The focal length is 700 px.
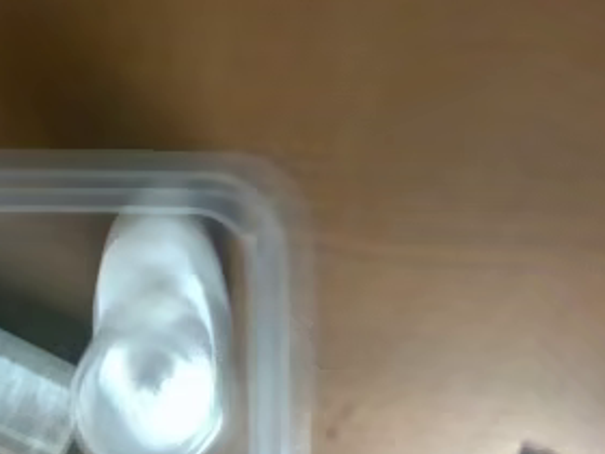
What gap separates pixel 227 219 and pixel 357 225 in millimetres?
54

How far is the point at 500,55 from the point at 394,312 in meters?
0.114

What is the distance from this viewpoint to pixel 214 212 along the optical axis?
11.27 inches

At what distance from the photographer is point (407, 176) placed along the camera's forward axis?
0.295 meters

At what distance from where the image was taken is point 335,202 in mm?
292

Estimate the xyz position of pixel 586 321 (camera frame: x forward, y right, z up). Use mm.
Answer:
(309, 121, -41)

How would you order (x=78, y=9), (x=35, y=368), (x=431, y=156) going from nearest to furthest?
(x=35, y=368) → (x=78, y=9) → (x=431, y=156)

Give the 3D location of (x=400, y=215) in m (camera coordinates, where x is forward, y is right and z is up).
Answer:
(0.296, 0.040, 0.005)

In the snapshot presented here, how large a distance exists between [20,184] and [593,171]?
23.7 cm

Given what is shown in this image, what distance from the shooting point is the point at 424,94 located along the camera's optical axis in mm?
292

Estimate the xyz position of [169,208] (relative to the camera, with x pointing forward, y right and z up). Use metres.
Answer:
(0.283, -0.054, 0.007)

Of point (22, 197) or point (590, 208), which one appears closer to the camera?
point (22, 197)

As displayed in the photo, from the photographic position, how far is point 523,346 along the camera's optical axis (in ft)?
1.007

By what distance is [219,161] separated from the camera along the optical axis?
285 mm

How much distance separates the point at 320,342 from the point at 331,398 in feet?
0.083

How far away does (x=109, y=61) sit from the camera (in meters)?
0.277

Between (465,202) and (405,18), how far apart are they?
7.9 cm

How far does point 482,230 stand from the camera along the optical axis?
30.0cm

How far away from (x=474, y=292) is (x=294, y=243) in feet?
0.260

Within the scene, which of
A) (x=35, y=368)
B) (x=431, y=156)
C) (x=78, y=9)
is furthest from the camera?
(x=431, y=156)

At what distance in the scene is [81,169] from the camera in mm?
279

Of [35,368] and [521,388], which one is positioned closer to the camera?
[35,368]
